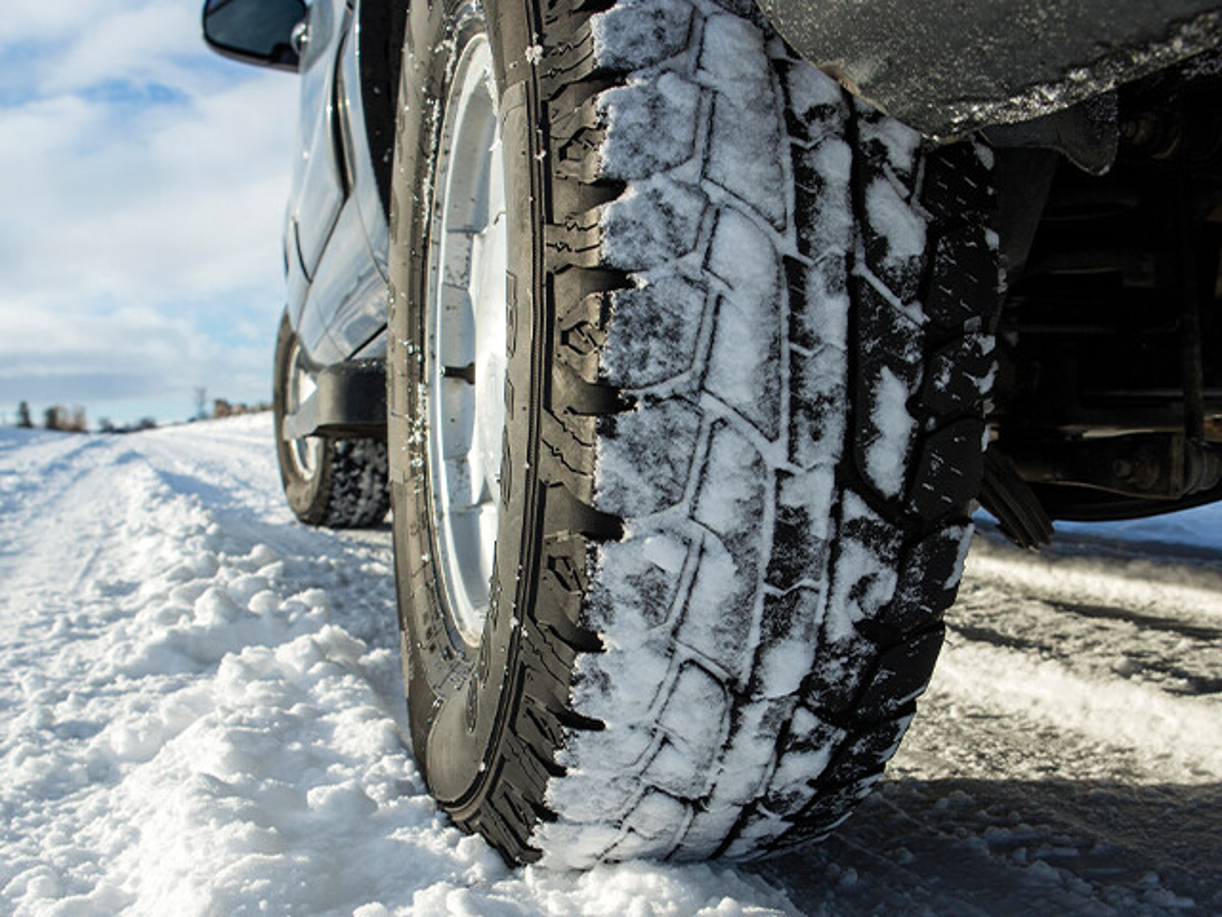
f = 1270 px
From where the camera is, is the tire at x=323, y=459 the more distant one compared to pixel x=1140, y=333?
yes
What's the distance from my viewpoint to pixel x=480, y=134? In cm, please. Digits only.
200.2
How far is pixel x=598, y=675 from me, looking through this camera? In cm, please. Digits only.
146.9
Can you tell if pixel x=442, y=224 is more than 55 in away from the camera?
yes
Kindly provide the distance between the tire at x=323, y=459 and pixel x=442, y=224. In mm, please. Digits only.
2188
